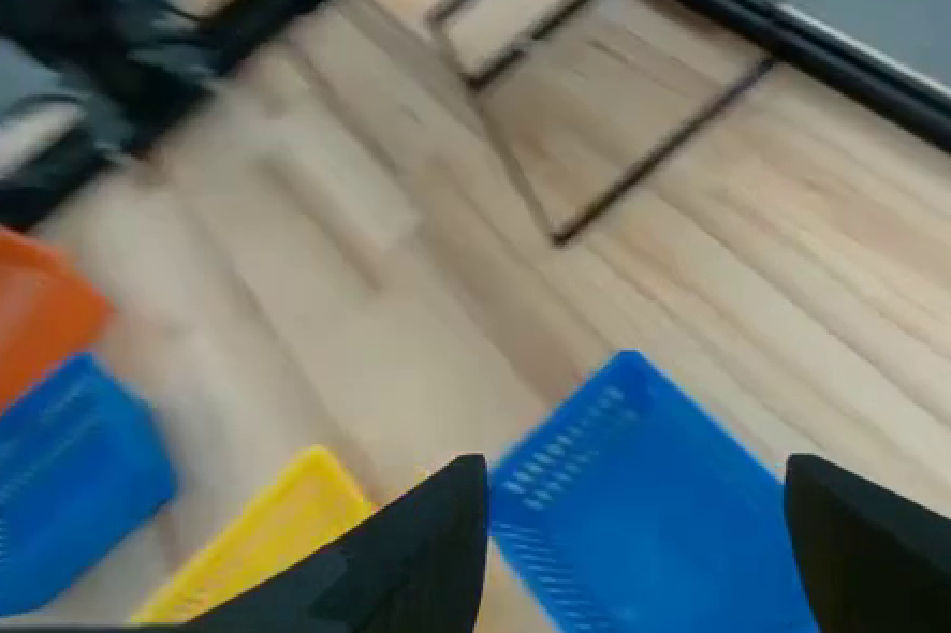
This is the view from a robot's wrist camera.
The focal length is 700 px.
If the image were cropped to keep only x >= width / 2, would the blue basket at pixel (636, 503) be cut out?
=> no
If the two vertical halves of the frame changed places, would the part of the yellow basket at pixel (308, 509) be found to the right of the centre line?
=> yes
